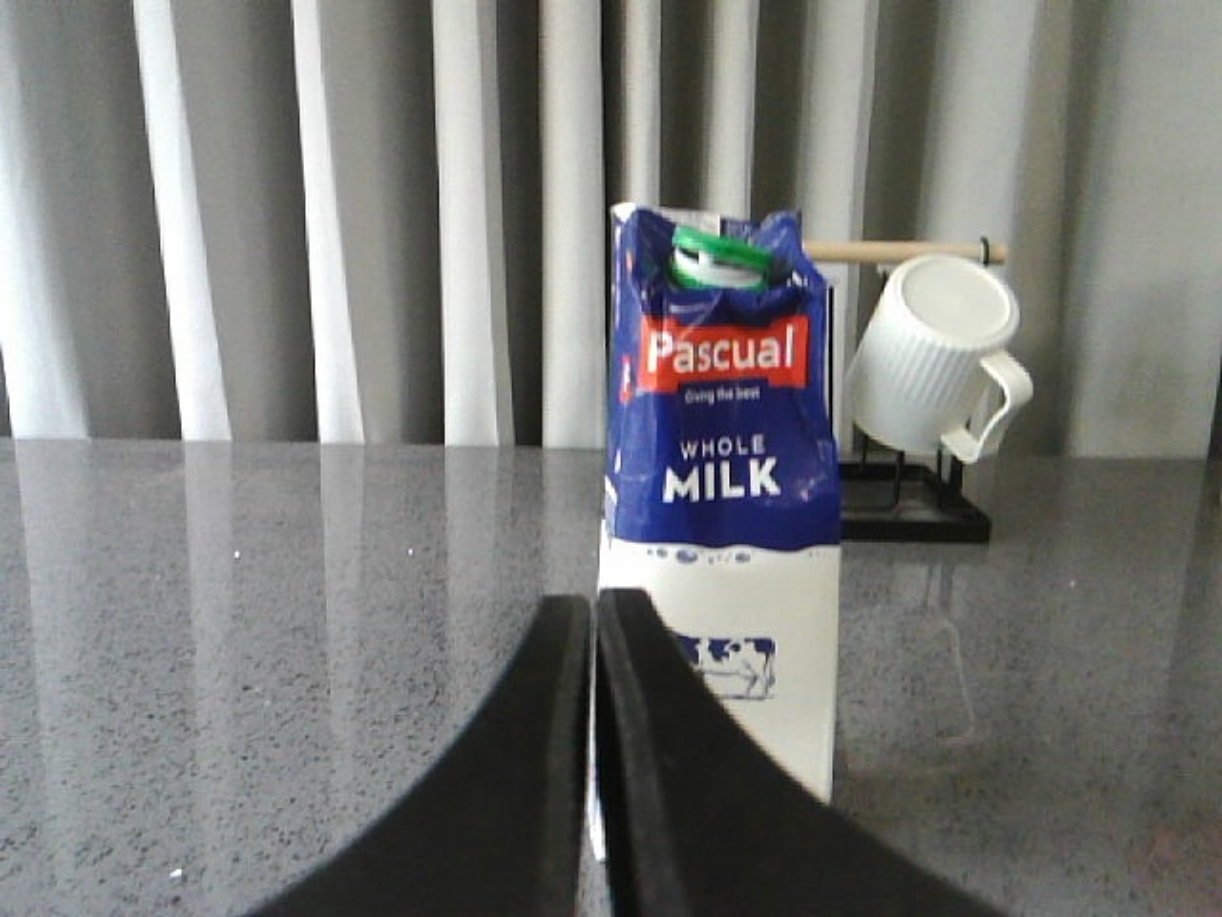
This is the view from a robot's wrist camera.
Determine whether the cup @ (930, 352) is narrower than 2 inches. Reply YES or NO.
NO
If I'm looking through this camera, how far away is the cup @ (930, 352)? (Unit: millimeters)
About 531 millimeters
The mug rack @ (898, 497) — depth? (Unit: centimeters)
About 63.8 centimeters
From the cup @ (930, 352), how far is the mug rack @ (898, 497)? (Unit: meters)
About 0.142 meters
